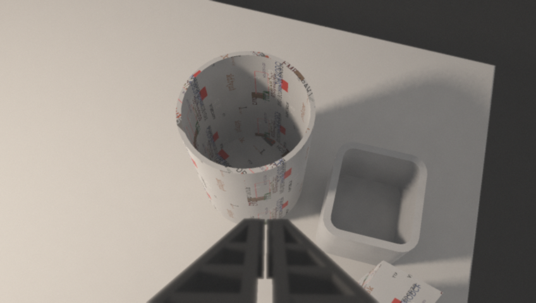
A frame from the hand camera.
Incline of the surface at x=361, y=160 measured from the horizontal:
90°
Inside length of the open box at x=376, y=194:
84 mm
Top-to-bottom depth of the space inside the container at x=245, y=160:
159 mm
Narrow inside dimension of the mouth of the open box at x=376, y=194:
75 mm
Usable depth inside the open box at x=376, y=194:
72 mm
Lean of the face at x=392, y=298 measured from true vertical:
34°
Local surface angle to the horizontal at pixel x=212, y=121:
90°
